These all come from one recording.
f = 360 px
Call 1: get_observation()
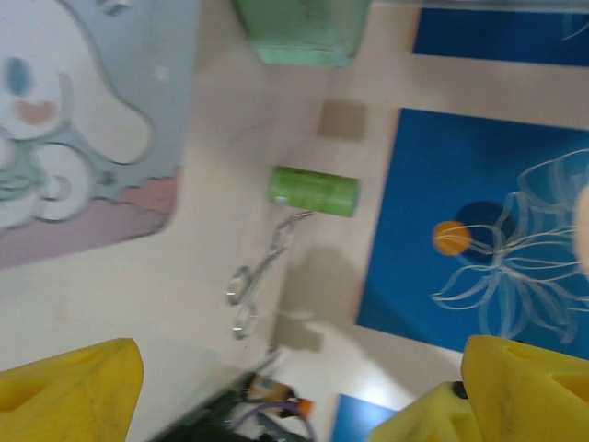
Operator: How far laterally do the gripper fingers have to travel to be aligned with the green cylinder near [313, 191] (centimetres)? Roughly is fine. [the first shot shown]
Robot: Right by 2 cm.
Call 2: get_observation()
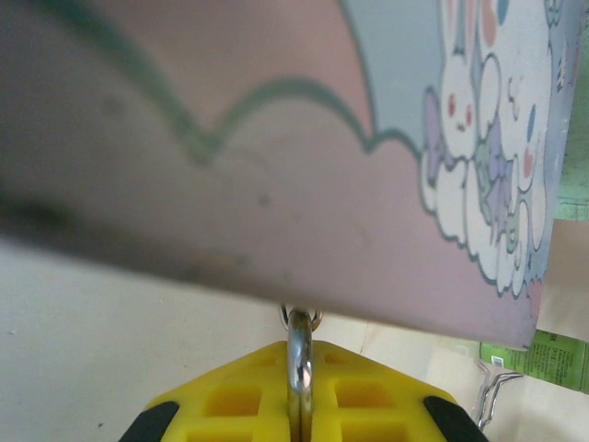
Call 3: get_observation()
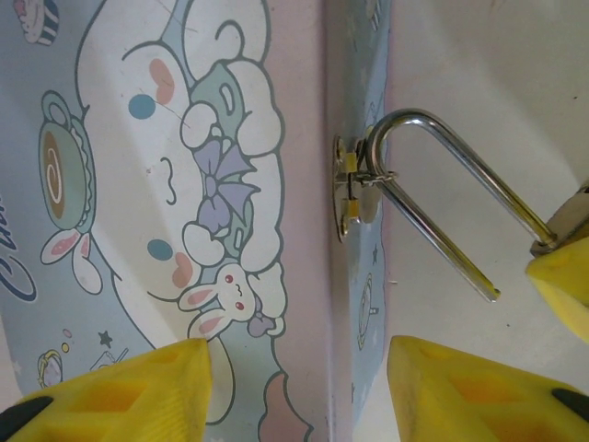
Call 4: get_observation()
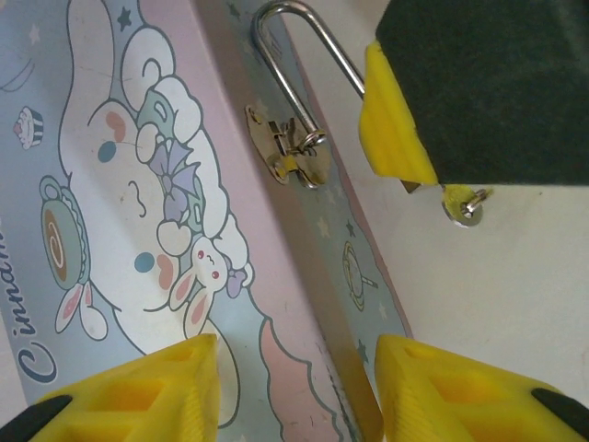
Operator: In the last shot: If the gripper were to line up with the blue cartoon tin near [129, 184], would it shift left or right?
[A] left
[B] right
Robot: A
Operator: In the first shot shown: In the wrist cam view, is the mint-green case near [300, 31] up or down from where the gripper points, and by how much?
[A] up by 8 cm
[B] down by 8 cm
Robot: A
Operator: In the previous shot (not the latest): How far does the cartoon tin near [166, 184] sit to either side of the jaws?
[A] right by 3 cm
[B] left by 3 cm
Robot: B
